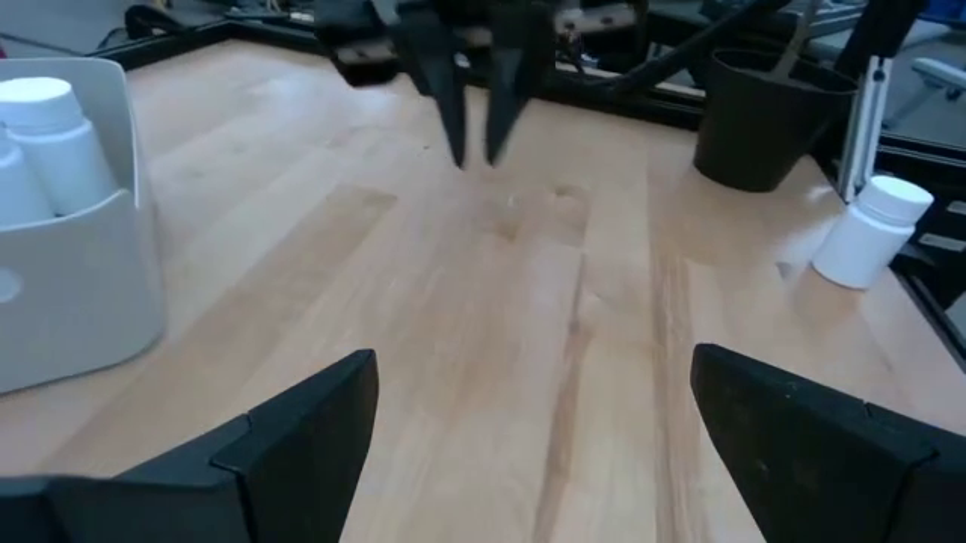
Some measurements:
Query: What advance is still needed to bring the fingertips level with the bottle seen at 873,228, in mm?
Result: Around 216 millimeters forward.
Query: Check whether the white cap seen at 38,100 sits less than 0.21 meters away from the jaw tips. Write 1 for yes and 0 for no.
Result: 0
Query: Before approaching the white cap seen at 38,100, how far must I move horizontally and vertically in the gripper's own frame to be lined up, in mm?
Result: Move the gripper 253 millimeters left and 56 millimeters up.
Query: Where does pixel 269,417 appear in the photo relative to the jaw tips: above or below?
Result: In the photo, pixel 269,417 is below the jaw tips.
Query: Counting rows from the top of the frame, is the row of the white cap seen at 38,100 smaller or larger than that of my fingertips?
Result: The row number is smaller for the white cap seen at 38,100.
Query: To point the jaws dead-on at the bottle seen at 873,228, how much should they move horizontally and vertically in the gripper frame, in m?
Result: Aligning the claw with the bottle seen at 873,228 in the gripper's frame takes 0.245 meters right and 0.023 meters down.
